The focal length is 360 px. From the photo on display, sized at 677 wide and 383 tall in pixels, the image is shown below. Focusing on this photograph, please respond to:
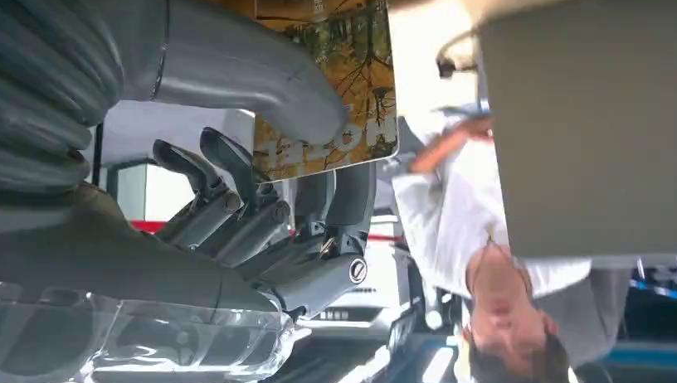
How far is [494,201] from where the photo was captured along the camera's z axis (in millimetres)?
901

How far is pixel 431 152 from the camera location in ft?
3.350

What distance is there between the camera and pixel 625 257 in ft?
0.717

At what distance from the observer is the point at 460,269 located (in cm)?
91.0

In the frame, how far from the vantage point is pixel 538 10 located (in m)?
0.316

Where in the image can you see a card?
(348, 89)

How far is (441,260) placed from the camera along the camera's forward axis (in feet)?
3.081
